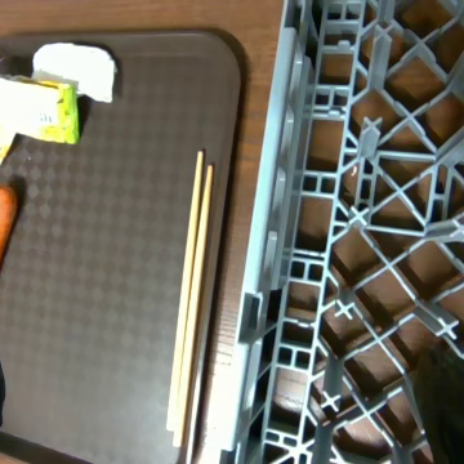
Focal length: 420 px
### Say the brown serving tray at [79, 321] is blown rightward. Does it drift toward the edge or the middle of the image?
the middle

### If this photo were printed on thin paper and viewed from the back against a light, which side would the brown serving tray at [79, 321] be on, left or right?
right

